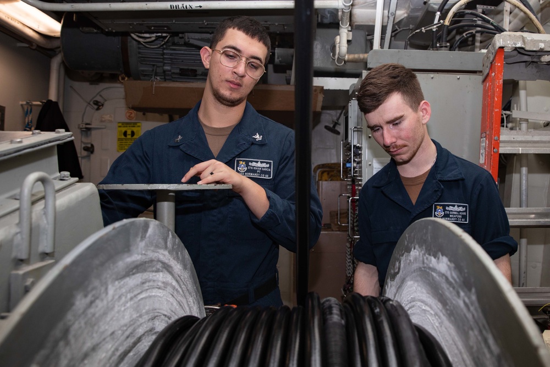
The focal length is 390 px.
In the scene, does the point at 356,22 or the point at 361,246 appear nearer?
the point at 361,246

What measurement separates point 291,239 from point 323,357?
67 centimetres

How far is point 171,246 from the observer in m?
0.82

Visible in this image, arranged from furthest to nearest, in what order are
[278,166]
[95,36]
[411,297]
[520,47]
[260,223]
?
[95,36] → [520,47] → [278,166] → [260,223] → [411,297]

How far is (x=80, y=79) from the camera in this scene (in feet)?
14.1

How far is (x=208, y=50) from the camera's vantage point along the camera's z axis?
1.64 m

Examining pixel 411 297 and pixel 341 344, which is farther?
pixel 411 297

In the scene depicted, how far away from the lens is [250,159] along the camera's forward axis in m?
1.49

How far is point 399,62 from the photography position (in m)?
2.25

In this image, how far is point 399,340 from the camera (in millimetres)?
654

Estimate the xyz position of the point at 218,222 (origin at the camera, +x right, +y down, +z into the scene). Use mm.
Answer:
(-214, 147, 1458)

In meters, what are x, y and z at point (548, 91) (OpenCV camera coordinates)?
(1.89, -0.64, 2.68)

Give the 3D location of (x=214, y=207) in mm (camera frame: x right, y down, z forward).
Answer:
(-227, 91, 1458)

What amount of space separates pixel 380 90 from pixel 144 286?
1.19 m

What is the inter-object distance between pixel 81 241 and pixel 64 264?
11.9 inches

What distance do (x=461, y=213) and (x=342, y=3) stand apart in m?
1.38

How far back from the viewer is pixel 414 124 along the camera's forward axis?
1.55 m

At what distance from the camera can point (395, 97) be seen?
154 cm

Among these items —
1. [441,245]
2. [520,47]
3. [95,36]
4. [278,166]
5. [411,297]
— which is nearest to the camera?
[441,245]

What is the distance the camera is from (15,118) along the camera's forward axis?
3613 millimetres

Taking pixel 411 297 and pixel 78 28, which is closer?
pixel 411 297

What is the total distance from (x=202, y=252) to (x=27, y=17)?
3.14 metres

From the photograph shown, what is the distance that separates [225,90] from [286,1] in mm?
1068
